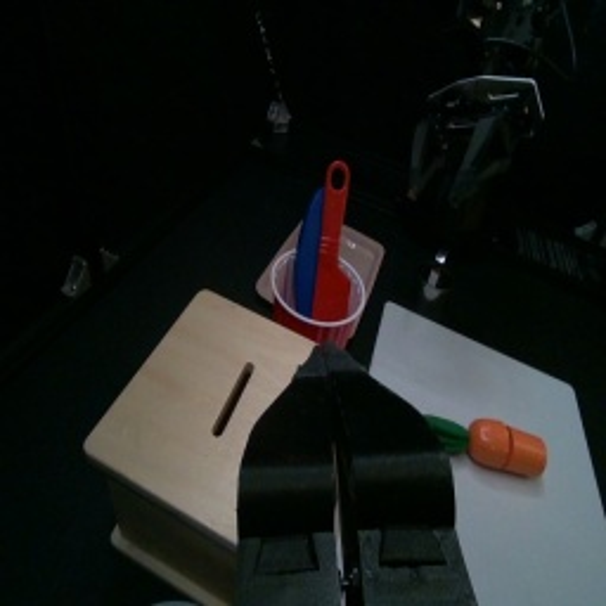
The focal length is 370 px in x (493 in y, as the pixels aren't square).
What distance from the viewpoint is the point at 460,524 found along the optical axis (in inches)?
2.77

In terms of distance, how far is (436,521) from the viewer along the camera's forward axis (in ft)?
0.230

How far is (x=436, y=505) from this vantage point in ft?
0.230

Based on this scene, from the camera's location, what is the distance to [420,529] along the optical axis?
70 mm
